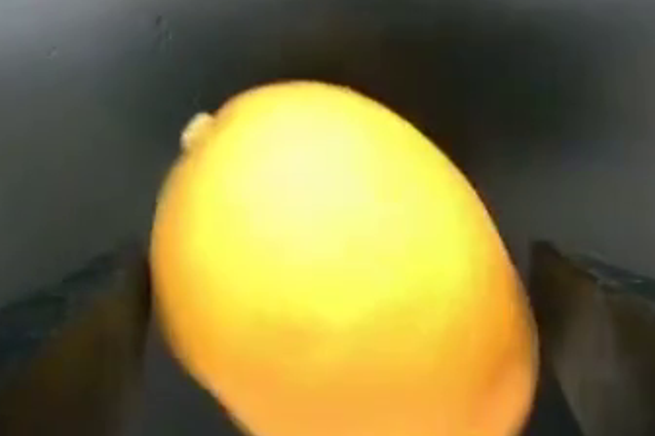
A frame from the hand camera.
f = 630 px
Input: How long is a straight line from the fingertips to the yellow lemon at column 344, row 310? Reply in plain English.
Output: From the end effector fingertips to the yellow lemon at column 344, row 310 it is 2.2 centimetres.
